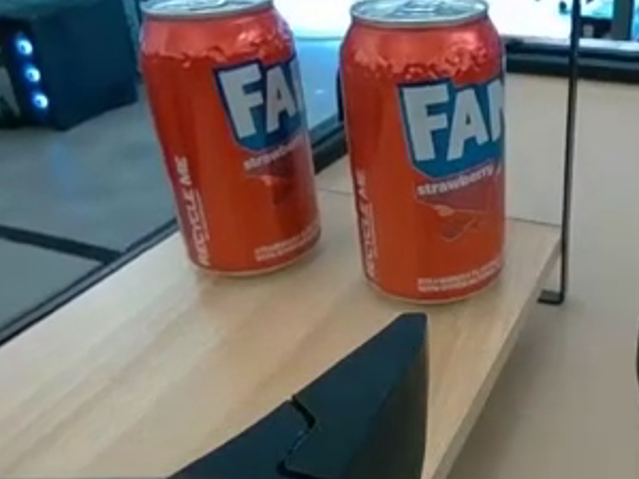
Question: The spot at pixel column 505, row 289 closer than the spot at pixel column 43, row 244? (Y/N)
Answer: Y

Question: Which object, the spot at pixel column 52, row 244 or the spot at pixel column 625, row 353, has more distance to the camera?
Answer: spot at pixel column 52, row 244

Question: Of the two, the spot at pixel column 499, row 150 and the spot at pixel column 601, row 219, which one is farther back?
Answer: spot at pixel column 601, row 219

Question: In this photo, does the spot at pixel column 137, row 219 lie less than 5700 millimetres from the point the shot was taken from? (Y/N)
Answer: Y

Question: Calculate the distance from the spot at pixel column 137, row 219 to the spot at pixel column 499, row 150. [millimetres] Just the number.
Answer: 2228

